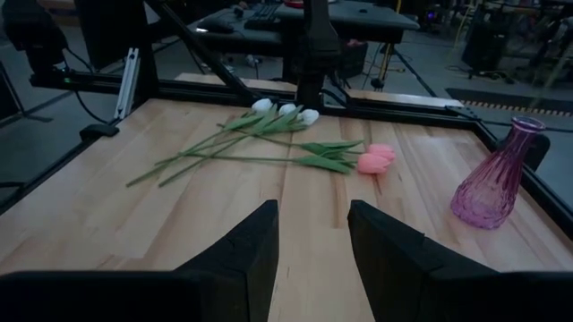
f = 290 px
1. If you stood in front of the camera, facing it, which way, right or left, would you turn your head to look straight at the pink vase?
A: right B: left
B
2. Scanning the photo from its right edge to its left, does the centre come after or before the pink vase?
A: after B: before
A
